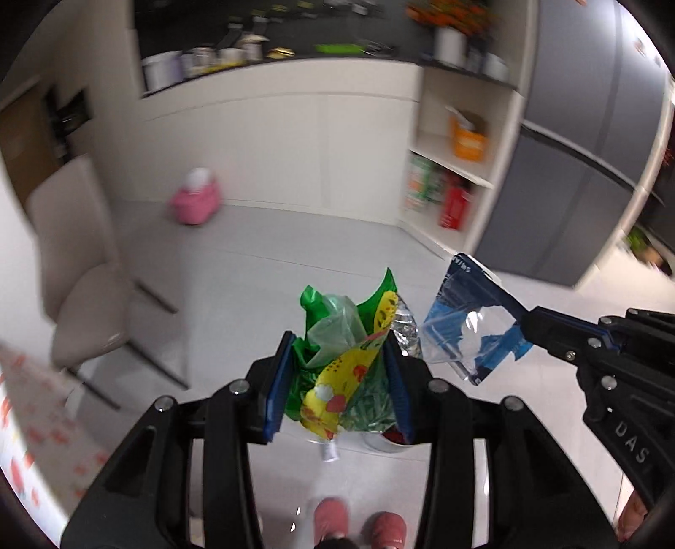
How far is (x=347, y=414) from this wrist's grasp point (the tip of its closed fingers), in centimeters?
4.1

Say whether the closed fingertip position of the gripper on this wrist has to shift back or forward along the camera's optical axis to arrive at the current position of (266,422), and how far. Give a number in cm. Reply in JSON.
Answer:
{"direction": "back", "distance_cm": 6.5}

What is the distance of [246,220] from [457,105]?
1.425 meters

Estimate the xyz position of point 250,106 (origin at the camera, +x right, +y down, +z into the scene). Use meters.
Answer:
(-0.460, -0.880, 1.098)

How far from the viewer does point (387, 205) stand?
1.399m

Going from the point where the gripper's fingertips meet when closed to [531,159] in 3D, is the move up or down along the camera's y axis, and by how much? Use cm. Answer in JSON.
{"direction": "up", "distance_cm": 49.0}

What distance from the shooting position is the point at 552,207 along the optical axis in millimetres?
848

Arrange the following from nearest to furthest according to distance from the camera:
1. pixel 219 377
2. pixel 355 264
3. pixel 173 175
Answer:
pixel 219 377
pixel 355 264
pixel 173 175

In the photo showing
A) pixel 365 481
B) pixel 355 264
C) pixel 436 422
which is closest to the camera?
pixel 436 422

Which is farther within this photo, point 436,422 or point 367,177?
point 367,177

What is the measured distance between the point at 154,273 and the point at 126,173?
1.276m

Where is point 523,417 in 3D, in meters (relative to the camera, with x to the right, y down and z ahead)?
(0.056, 0.043, 0.054)

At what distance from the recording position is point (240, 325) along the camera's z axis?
1.062m

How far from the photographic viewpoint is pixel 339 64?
868 millimetres

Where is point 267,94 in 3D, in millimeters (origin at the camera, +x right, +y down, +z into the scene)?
(-357, -897, 1037)

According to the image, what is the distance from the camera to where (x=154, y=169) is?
154.4 cm

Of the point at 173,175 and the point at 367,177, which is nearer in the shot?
the point at 367,177

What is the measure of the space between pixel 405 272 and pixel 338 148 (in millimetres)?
703

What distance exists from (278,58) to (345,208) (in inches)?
37.05

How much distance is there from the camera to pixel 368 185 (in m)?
1.330

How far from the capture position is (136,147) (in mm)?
1403

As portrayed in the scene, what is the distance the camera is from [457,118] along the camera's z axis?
994 millimetres

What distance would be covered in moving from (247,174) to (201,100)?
1.882ft

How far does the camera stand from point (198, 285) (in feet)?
3.959

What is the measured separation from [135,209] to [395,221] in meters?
2.226

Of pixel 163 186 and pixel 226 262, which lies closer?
pixel 226 262

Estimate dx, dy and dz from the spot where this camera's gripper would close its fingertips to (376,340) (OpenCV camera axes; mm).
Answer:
(17, -7, -23)
